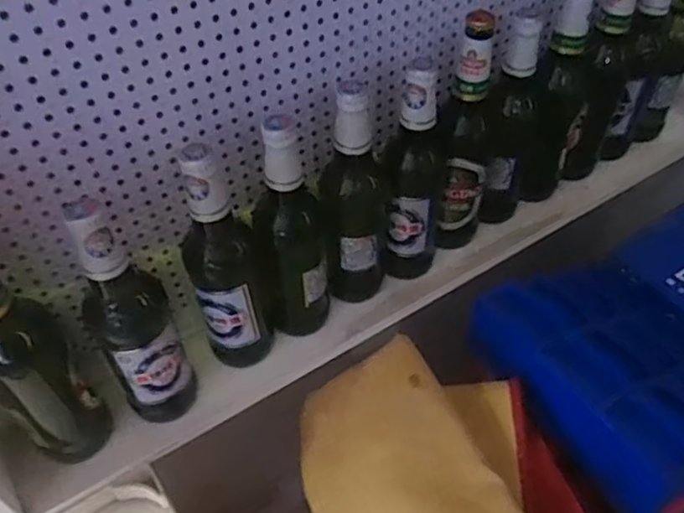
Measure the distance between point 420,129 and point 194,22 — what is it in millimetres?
233

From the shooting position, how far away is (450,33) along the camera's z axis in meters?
0.66

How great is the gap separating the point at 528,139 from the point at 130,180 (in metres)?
0.45

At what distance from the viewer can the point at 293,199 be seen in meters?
0.58

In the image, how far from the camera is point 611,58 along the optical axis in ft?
2.47

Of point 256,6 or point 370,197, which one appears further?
point 370,197

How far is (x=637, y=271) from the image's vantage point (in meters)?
0.83

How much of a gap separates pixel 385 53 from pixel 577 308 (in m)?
0.40

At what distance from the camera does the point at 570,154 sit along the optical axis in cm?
80.4

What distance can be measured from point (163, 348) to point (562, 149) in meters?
0.53

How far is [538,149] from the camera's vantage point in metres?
0.76

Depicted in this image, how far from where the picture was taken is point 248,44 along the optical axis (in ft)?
1.74

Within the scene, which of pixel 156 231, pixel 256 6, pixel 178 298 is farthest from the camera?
pixel 178 298

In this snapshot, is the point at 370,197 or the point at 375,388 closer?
the point at 370,197

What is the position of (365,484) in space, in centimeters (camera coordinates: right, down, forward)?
(2.5, 23.5, 65.0)

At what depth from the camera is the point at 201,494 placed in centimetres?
107.8

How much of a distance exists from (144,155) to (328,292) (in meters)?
0.26

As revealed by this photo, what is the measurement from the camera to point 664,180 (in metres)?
1.16

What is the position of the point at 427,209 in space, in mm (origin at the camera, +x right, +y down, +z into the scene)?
(91, -50, 675)

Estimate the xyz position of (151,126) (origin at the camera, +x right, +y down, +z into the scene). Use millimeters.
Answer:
(-159, -108, 524)

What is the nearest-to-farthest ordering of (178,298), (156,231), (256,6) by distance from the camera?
(256,6)
(156,231)
(178,298)

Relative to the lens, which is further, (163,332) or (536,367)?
(536,367)

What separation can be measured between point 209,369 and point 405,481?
9.23 inches
